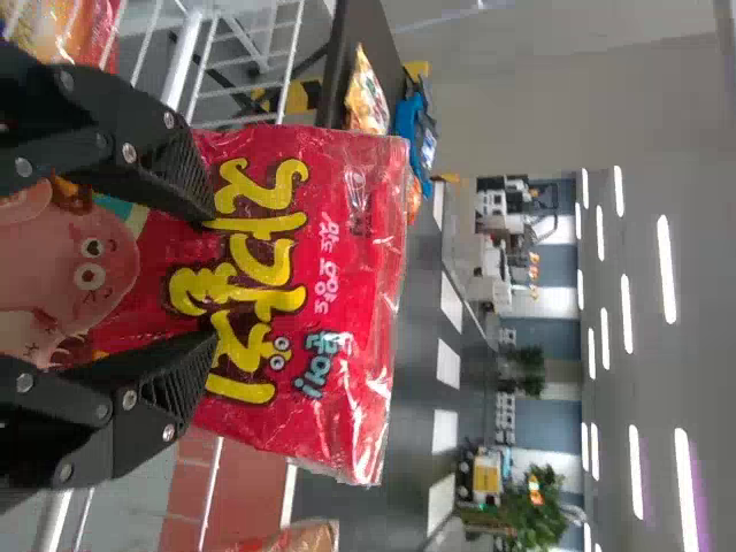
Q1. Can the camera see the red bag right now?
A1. yes

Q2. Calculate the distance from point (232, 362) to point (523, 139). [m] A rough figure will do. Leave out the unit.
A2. 2.1

